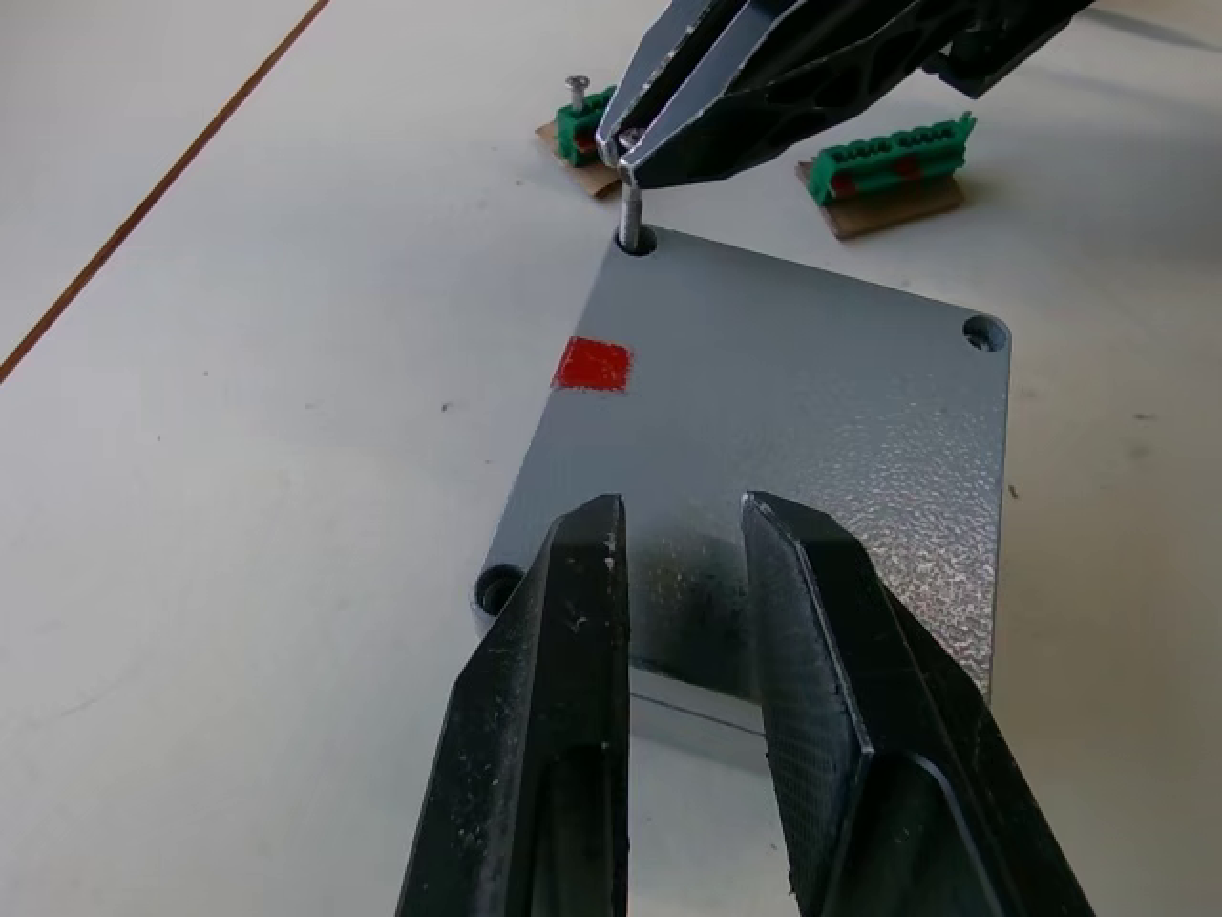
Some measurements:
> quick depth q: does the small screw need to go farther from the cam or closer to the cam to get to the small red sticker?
closer
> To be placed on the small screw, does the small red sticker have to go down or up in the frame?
up
